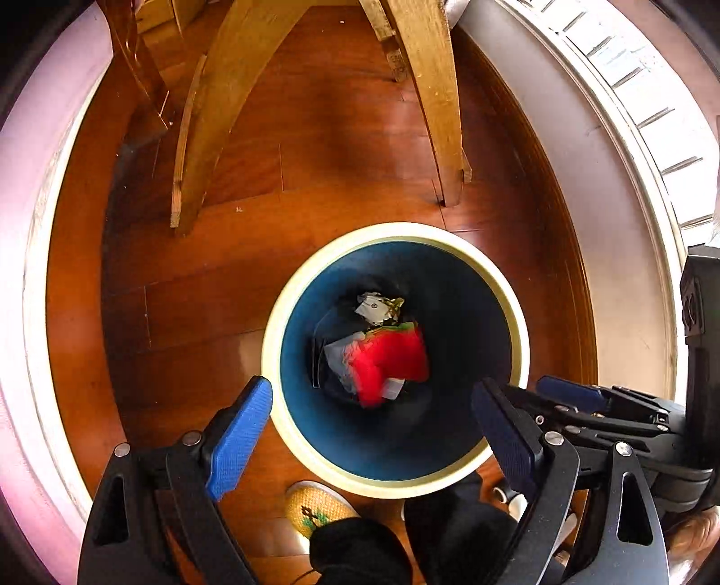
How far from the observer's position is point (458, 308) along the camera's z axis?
0.305m

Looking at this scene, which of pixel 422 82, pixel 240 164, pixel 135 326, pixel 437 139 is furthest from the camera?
pixel 240 164

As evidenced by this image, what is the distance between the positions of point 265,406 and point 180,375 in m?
0.400

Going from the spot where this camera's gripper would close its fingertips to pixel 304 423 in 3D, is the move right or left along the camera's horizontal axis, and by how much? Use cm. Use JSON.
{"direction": "left", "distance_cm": 5.8}

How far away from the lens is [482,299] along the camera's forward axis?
10.28 inches

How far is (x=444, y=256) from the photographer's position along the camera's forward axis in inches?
10.10

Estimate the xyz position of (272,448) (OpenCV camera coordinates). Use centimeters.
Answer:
(-17.0, 24.2, 41.5)

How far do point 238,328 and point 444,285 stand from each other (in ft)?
1.043

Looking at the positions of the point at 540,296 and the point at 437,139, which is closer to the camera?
the point at 437,139

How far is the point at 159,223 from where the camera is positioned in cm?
38.7

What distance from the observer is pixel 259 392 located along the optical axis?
0.095 meters

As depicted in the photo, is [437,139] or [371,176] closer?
[437,139]

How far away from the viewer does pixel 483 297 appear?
0.842 feet

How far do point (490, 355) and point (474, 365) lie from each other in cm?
3.1

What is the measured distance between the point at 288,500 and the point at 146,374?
33.4 centimetres

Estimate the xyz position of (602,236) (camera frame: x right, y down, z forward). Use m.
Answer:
(0.467, -0.144, 0.397)

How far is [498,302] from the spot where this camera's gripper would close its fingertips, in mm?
168

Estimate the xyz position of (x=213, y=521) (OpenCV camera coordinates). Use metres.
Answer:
(-0.034, 0.046, 0.039)

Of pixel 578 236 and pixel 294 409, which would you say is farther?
pixel 578 236

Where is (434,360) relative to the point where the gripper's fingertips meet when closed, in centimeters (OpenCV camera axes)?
(8.9, 3.6, 23.6)

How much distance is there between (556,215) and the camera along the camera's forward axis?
511 mm

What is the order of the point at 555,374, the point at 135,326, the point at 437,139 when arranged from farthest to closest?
the point at 555,374, the point at 135,326, the point at 437,139

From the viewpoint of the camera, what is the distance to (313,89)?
1.559ft

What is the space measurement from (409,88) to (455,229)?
40.8cm

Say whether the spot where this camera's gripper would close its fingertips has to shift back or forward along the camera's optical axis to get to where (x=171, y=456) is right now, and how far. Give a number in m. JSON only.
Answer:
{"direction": "back", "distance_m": 0.076}

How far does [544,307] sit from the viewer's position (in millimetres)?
528

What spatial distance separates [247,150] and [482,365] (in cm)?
53.3
